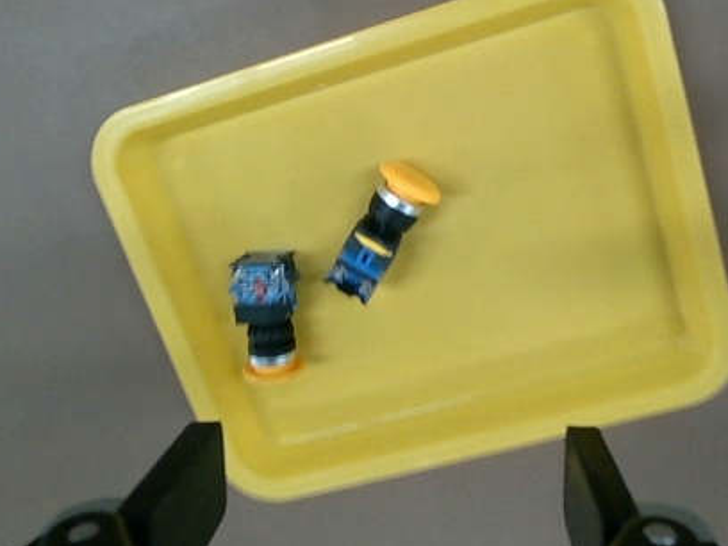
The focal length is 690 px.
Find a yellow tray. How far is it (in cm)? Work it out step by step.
Pixel: (546, 300)
Endpoints: (149, 304), (697, 167)
Apparent size = sqrt((697 - 149)^2 + (304 - 167)^2) = 565 px
True size: about 33.1 cm
Distance = focal length * true size / apparent size = 690 * 33.1 / 565 = 40.4 cm
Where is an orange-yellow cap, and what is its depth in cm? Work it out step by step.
Pixel: (404, 179)
Endpoints: (380, 165), (437, 203)
Apparent size = sqrt((437 - 380)^2 + (203 - 165)^2) = 69 px
True size: about 3.8 cm
Distance = focal length * true size / apparent size = 690 * 3.8 / 69 = 38.0 cm
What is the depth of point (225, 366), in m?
0.445
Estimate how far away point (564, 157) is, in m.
0.406
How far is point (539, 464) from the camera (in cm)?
45.6
